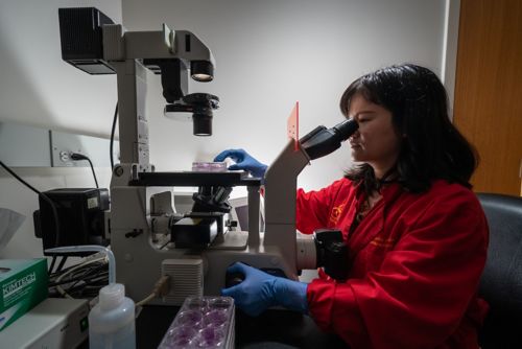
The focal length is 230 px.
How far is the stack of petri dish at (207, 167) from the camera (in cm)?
59.6
